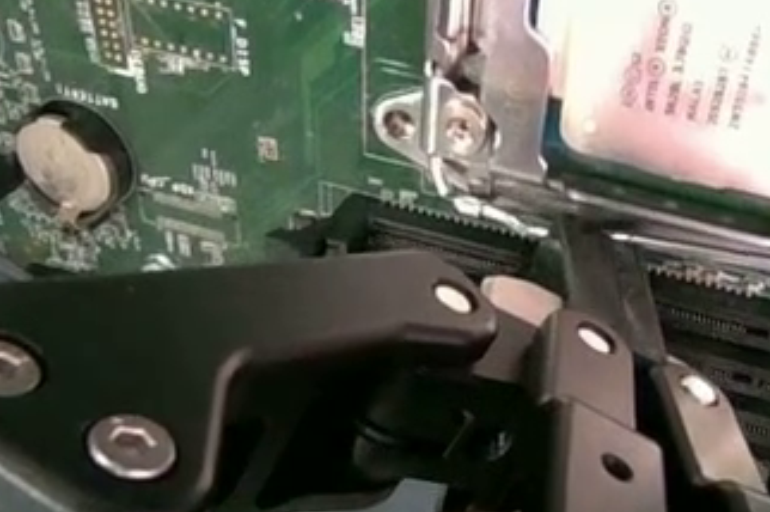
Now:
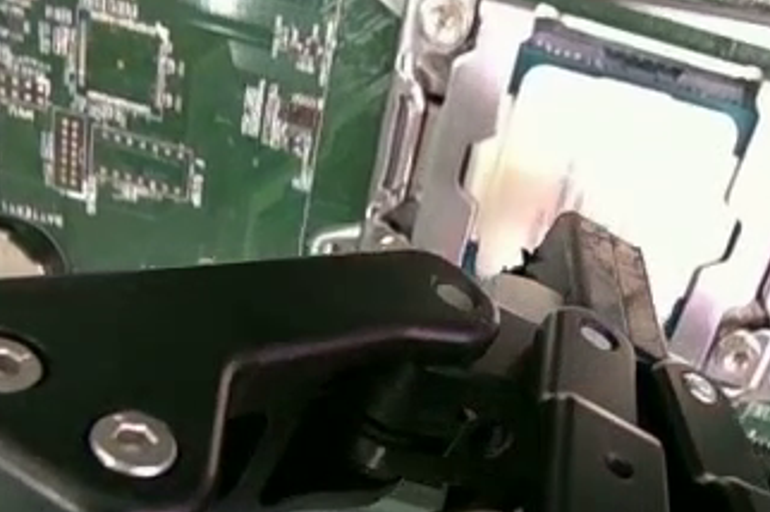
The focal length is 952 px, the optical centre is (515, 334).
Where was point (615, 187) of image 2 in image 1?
[738, 12]
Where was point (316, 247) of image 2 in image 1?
[381, 117]
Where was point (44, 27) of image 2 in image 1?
out of view
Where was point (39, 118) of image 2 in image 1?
out of view
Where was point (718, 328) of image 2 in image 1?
out of view
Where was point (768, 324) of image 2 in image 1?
out of view
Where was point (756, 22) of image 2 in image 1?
out of view
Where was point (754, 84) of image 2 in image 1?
out of view
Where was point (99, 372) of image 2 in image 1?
on the gripper
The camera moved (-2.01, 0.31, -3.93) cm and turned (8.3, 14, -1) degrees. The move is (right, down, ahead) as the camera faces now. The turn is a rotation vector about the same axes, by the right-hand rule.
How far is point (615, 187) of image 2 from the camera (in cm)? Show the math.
In image 1: (738, 12)
Lens distortion: small
With the camera's turn undone = (738, 12) rotated by (-8.3, -14, 1) degrees = (501, 168)
Parallax in x = 501 - 615 = -114 px
Pixels from centre = 501 - 515 = -14 px
Depth = (focal length * move right - pixels from centre * move ahead) / parallax = (952 * (-2.01) - (-14) * (-3.93)) / (-114) = (-1913.52 - 55.02) / (-114) = -1968.54 / (-114) = 17.3 cm
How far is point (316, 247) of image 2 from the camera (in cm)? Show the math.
In image 1: (381, 117)
Lens distortion: small
With the camera's turn undone = (381, 117) rotated by (-8.3, -14, 1) degrees = (139, 245)
Parallax in x = 139 - 316 = -177 px
Pixels from centre = 139 - 515 = -376 px
Depth = (focal length * move right - pixels from centre * move ahead) / parallax = (952 * (-2.01) - (-376) * (-3.93)) / (-177) = (-1913.52 - 1477.68) / (-177) = -3391.2 / (-177) = 19.2 cm
